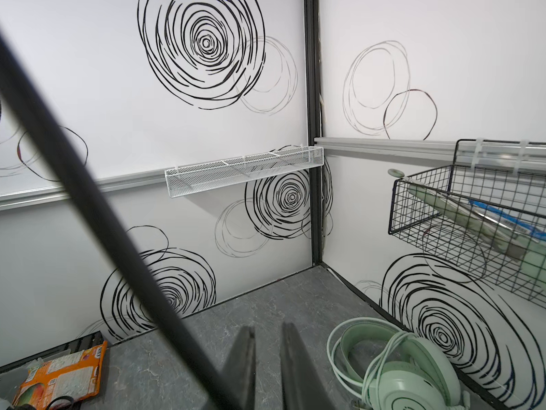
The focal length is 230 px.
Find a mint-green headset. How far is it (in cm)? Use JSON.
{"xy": [416, 383], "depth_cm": 35.9}
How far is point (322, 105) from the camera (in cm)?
73.6
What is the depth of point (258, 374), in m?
0.499
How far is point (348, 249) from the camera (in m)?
0.765
